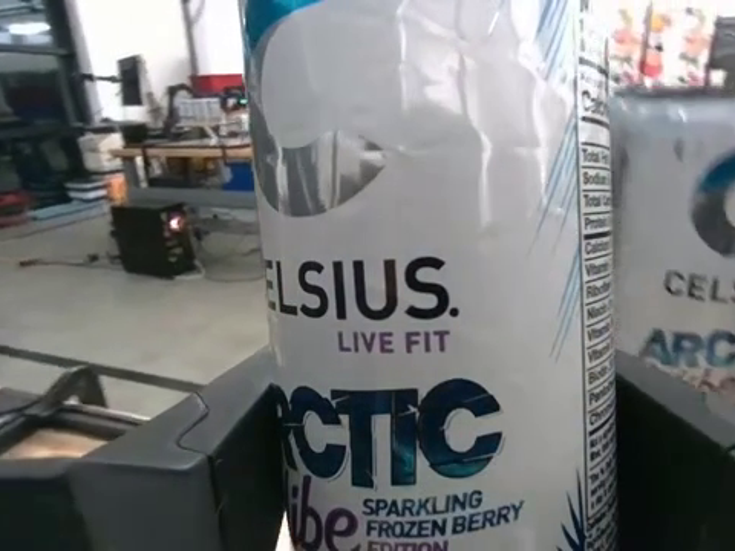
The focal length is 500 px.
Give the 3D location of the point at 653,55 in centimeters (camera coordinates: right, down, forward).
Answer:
(220.1, -169.3, 365.2)

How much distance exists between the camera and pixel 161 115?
3.595 m

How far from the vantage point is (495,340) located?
2.47 inches

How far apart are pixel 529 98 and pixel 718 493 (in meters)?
0.054

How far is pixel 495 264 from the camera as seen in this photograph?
62 mm

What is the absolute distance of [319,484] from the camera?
0.069 m

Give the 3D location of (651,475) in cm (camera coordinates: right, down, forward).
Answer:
(4.3, 3.0, 7.2)

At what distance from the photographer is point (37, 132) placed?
15.177 feet

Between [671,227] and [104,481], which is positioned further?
[671,227]

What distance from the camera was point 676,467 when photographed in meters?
0.066

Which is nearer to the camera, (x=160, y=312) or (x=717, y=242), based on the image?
(x=717, y=242)

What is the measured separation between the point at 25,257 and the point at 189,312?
193.4 centimetres

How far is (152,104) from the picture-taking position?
3.623 m

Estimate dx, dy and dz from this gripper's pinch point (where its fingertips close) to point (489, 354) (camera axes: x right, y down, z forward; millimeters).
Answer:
(-2, -7, -45)

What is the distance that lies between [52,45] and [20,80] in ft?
1.418

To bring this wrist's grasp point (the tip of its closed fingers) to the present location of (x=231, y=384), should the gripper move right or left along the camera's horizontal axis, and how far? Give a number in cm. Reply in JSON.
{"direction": "left", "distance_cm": 3.9}

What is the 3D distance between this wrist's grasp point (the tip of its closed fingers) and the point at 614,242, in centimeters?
9.0

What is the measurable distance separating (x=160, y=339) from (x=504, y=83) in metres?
2.714

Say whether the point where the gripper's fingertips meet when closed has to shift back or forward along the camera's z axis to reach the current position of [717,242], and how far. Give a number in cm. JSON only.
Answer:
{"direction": "forward", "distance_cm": 2.8}

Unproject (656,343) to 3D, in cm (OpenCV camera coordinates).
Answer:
(9.4, 2.2, 15.6)

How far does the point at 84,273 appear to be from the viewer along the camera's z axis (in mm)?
3504

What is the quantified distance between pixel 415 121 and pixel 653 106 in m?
0.117

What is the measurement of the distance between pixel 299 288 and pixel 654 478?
2.32 inches

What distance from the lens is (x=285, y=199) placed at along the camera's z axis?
67 millimetres

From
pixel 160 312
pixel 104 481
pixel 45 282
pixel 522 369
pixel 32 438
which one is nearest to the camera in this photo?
pixel 104 481

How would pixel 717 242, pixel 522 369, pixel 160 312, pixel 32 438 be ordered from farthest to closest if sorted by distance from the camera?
pixel 160 312, pixel 32 438, pixel 717 242, pixel 522 369
